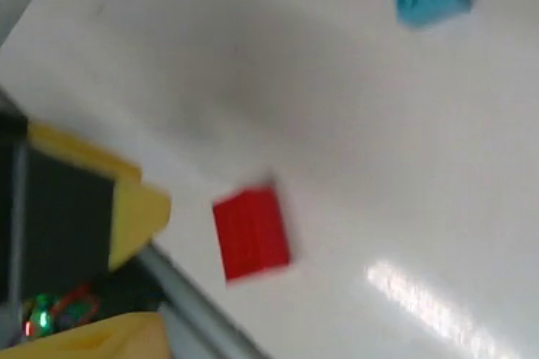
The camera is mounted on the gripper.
Can you tell whether the red lego is broader than 7 cm? (Y/N)
N
